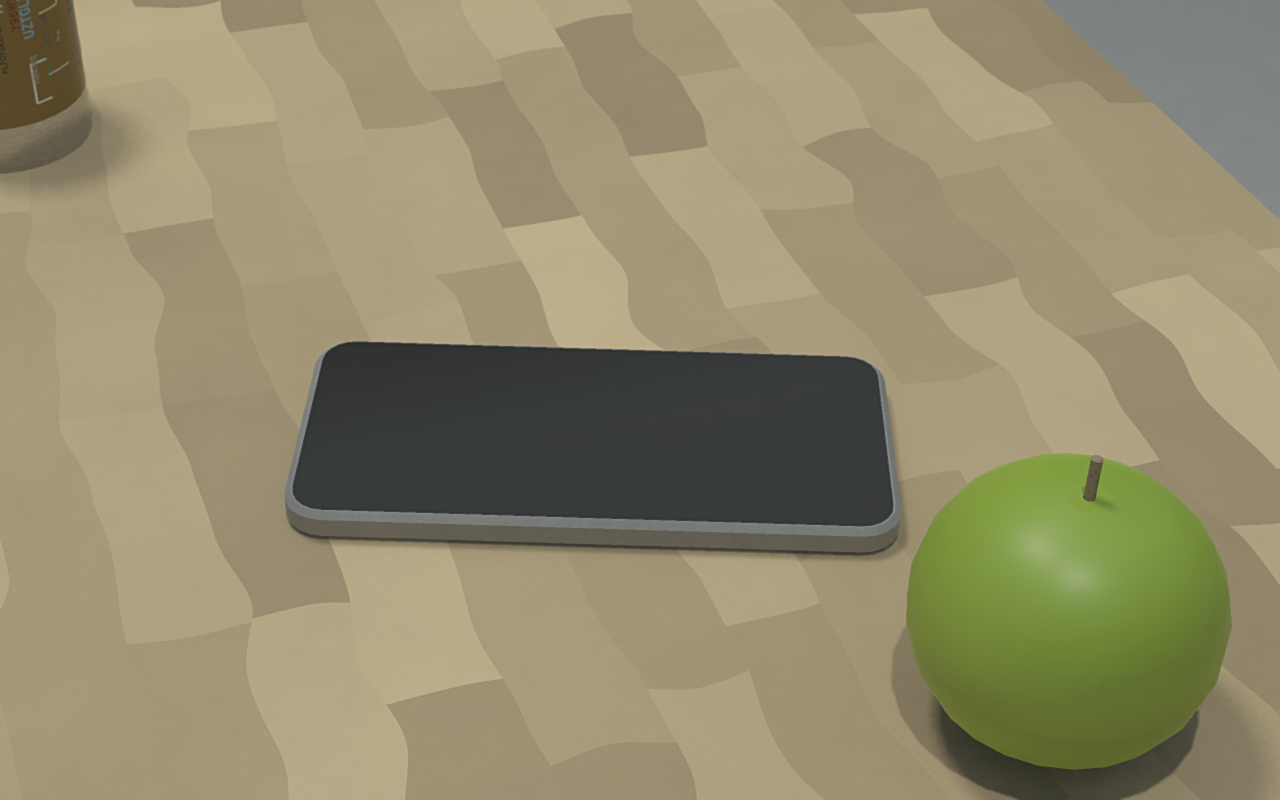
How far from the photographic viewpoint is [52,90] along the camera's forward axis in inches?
24.36

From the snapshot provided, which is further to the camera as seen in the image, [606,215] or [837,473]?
[606,215]

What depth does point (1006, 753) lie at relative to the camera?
0.429 metres

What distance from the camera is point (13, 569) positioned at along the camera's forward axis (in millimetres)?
486

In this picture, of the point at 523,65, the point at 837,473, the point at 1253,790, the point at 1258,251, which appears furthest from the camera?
the point at 523,65

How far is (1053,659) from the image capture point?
407 mm

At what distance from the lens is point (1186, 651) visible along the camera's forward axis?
16.17 inches

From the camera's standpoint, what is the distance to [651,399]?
53.0 cm

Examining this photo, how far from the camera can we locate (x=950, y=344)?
567mm

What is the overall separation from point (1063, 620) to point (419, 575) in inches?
6.23

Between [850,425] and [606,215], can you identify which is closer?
[850,425]

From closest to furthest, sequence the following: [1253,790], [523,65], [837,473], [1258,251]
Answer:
[1253,790] → [837,473] → [1258,251] → [523,65]

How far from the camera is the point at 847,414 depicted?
0.527 meters

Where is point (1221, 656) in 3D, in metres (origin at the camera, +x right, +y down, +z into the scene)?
(0.119, 0.052, 0.422)

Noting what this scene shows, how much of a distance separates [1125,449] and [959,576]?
0.428 ft

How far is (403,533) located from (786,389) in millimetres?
109

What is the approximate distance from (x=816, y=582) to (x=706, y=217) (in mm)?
161

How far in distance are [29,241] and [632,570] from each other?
0.726 feet

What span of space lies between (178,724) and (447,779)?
0.201 ft

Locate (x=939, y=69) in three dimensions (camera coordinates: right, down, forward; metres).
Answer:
(0.100, -0.111, 0.692)

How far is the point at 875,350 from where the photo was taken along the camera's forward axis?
0.564 metres

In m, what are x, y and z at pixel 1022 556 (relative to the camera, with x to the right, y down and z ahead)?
(0.076, 0.031, 0.412)
